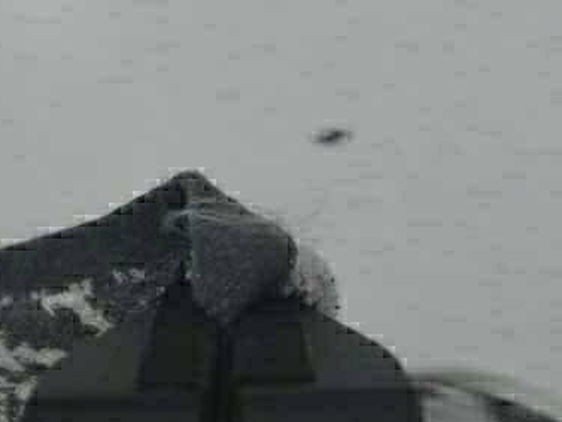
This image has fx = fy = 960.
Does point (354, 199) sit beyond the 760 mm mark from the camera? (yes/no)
No
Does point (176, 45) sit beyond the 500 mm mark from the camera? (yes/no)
No
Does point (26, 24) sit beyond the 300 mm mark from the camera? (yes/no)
Yes
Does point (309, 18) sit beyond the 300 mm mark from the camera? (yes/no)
Yes
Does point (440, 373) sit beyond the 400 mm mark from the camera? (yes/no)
No
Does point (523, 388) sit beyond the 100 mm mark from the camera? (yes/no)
Yes
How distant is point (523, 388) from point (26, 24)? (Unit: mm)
Roughly 279 mm in a straight line.
